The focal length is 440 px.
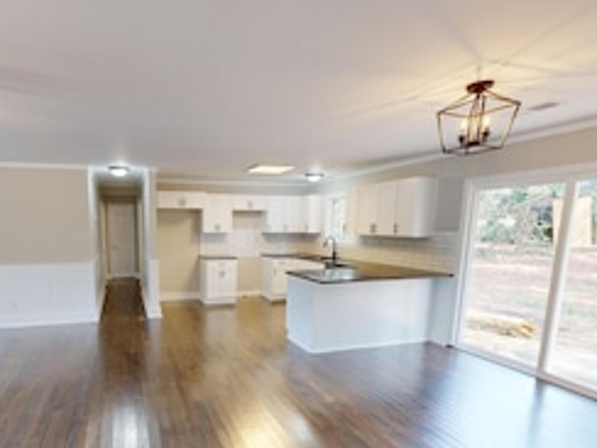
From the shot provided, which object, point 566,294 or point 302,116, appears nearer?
point 302,116

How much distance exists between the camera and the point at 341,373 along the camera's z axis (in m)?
3.98

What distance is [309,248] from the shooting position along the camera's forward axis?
299 inches

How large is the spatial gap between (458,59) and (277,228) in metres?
4.97

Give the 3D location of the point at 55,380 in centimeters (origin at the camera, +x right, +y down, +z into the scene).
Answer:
(-215, 136, 327)

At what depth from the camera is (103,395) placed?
310cm

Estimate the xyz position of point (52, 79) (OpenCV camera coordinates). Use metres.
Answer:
(-1.42, -0.79, 2.29)

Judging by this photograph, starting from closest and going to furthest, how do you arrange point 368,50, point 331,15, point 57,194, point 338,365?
point 331,15 < point 368,50 < point 338,365 < point 57,194

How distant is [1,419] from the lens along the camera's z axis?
2.57 metres

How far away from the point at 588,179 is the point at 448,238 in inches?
52.7

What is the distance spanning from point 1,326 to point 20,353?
124 centimetres

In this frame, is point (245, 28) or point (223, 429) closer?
point (245, 28)

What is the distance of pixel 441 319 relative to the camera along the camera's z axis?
17.0ft

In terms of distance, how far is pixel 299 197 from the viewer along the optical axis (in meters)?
7.38

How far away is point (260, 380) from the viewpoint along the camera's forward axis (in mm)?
3648

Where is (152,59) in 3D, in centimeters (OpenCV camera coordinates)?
(-79, -80, 218)

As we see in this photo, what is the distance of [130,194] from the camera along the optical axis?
822cm

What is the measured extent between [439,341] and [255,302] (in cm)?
277

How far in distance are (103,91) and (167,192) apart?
398 centimetres

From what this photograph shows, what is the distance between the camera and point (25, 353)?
3846mm

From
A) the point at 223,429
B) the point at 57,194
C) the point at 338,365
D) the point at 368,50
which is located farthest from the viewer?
the point at 57,194

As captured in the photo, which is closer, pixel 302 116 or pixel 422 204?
pixel 302 116

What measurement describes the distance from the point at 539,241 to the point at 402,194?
142 centimetres
